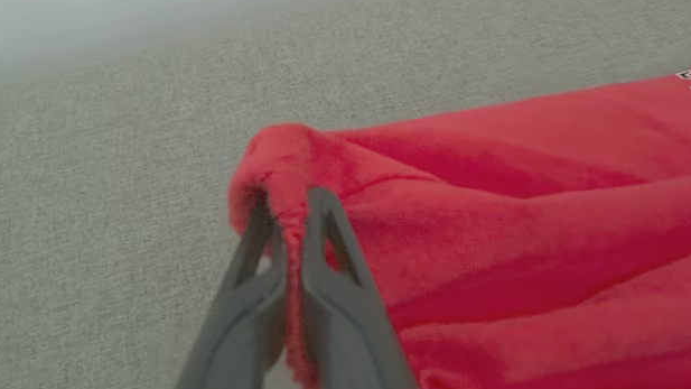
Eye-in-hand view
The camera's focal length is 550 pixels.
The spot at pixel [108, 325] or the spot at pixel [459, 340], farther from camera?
the spot at pixel [108, 325]
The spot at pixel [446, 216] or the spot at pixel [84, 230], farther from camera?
the spot at pixel [84, 230]
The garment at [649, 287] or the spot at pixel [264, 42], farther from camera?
the spot at pixel [264, 42]
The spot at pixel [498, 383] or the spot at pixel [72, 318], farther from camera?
the spot at pixel [72, 318]
